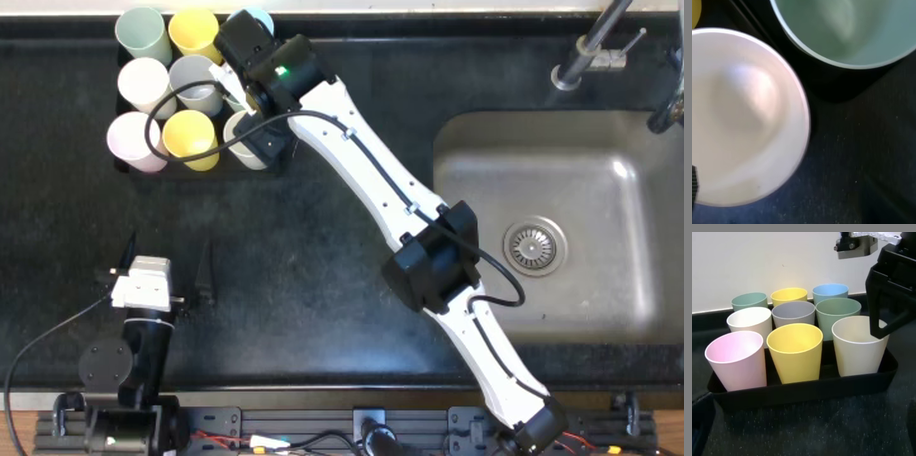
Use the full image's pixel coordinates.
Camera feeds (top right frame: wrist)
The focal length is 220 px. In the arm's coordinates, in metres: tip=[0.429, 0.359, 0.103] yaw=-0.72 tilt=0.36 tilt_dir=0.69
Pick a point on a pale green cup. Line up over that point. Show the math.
Pale green cup: at (861, 19)
Where the gripper would land: (773, 132)
Offset right in the image ≈ 0.062 m
Offset up in the image ≈ 0.082 m
Image right, in the arm's axes = (cos(yaw), sin(yaw)) = (cos(-0.72), sin(-0.72)) = (0.752, -0.659)
Image up, in the arm's axes = (-sin(yaw), cos(yaw)) = (0.659, 0.752)
Move = offset right × image right + offset up × image up = 0.062 × (0.752, -0.659) + 0.082 × (0.659, 0.752) = (0.101, 0.021) m
Goal = tip + move = (0.429, 0.359) + (0.101, 0.021) = (0.530, 0.380) m
Length of the move = √(0.101² + 0.021²) = 0.103 m
Lined up before the move (within 0.02 m)? 0.103 ≥ 0.02, so no
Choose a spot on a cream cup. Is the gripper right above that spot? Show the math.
Cream cup: at (730, 115)
Where the gripper would land: (773, 132)
Offset right in the image ≈ -0.033 m
Offset up in the image ≈ 0.011 m
Image right, in the arm's axes = (cos(yaw), sin(yaw)) = (cos(-0.72), sin(-0.72)) = (0.752, -0.659)
Image up, in the arm's axes = (-sin(yaw), cos(yaw)) = (0.659, 0.752)
Move = offset right × image right + offset up × image up = -0.033 × (0.752, -0.659) + 0.011 × (0.659, 0.752) = (-0.018, 0.030) m
Goal = tip + move = (0.429, 0.359) + (-0.018, 0.030) = (0.411, 0.389) m
Length of the move = √((-0.018)² + 0.030²) = 0.035 m
Lined up (within 0.02 m)? 0.035 ≥ 0.02, so no
